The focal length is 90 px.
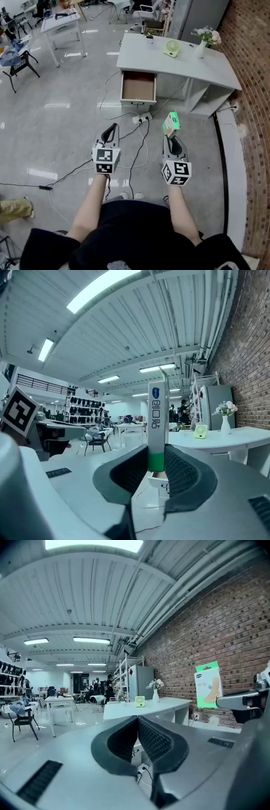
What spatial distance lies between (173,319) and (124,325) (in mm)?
1046

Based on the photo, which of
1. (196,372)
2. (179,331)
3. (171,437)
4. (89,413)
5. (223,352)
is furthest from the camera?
(89,413)

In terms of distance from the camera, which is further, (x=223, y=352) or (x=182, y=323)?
(x=182, y=323)

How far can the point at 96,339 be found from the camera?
204.3cm

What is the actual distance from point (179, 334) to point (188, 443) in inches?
92.76

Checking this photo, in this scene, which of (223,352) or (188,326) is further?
(188,326)

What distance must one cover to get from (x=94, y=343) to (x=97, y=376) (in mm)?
1685

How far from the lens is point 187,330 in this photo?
1465mm

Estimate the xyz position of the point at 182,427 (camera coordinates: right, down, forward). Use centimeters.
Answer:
(55.3, 27.7, 95.3)

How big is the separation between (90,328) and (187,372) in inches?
128.72

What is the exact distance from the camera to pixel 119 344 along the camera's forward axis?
7.394 feet

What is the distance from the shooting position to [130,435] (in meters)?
2.165

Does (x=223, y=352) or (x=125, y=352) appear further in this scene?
(x=125, y=352)

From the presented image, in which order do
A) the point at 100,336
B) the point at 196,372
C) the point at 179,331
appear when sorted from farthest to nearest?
the point at 196,372, the point at 100,336, the point at 179,331

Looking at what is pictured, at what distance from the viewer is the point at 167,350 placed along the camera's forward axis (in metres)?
2.228

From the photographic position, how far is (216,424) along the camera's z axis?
1.168 meters

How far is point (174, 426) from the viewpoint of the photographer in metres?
2.819

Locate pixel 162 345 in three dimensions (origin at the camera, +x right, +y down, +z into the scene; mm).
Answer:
(704, -1651, 2118)

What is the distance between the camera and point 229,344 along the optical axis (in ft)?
2.727

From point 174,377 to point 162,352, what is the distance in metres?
1.848

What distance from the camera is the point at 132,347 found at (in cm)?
230.6

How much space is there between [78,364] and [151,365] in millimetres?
2851

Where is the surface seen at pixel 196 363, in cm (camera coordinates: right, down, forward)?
(183.0, -128.5, 219.4)
